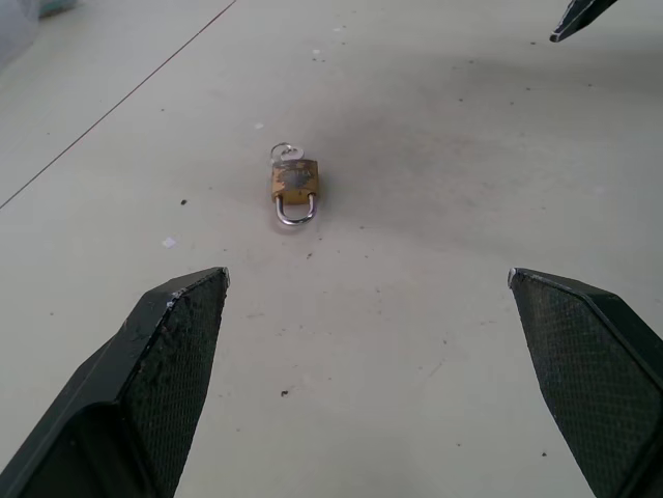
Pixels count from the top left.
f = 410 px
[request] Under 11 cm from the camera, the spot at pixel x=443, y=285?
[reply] No.
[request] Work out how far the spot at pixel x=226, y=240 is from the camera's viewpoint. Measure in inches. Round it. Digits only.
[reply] 8
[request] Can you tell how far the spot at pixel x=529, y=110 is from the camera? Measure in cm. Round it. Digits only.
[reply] 24
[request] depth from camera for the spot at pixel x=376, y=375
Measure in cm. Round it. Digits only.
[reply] 15
